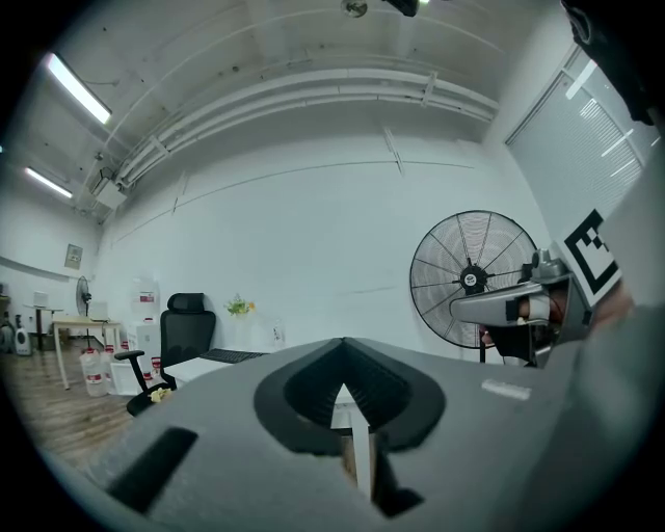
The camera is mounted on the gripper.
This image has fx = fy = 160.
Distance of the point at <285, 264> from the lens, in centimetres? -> around 108.0 centimetres
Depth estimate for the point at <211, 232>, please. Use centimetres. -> around 118.3 centimetres
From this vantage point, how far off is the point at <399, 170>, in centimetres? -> around 119.6 centimetres
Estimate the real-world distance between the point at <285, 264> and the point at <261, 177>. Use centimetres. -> around 89.2 centimetres
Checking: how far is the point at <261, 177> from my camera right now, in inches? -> around 49.8 inches
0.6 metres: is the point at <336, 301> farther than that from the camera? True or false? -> true
